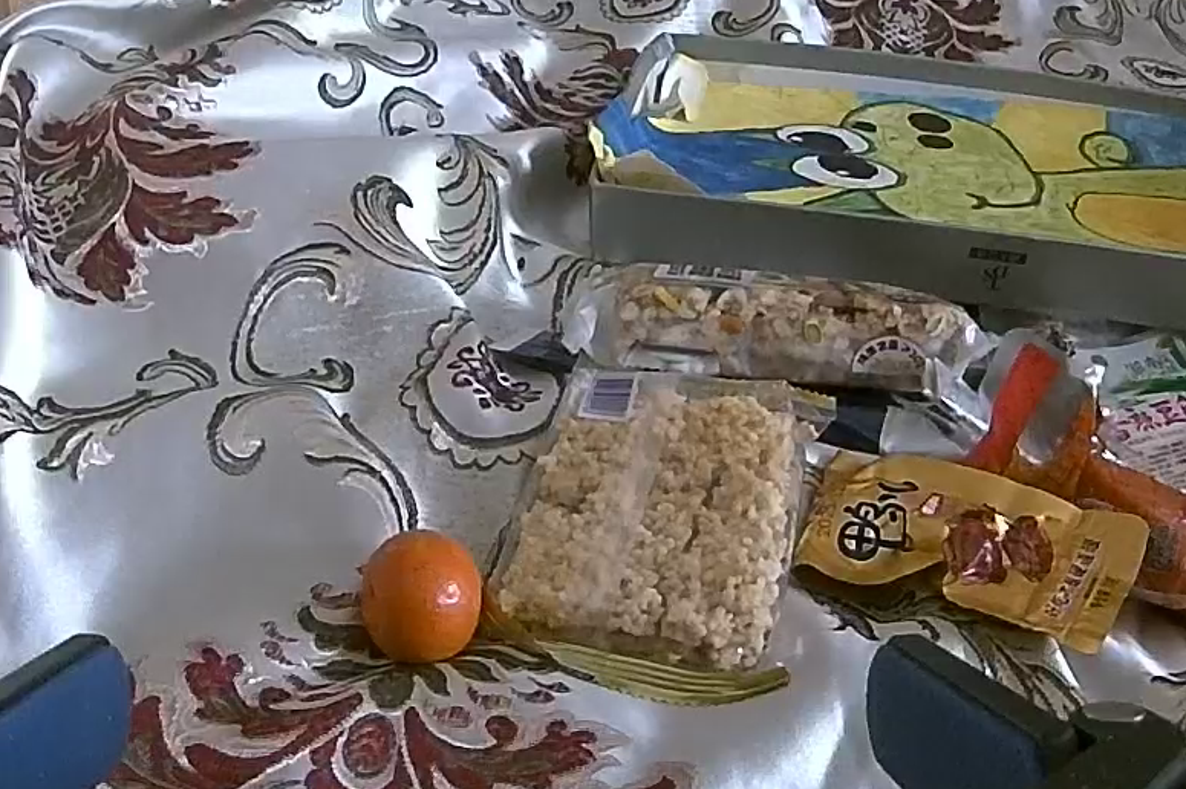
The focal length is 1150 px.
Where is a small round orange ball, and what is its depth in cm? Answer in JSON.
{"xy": [421, 595], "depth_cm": 28.6}
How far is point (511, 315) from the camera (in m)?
0.440
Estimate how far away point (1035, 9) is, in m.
0.771
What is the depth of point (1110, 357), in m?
0.429
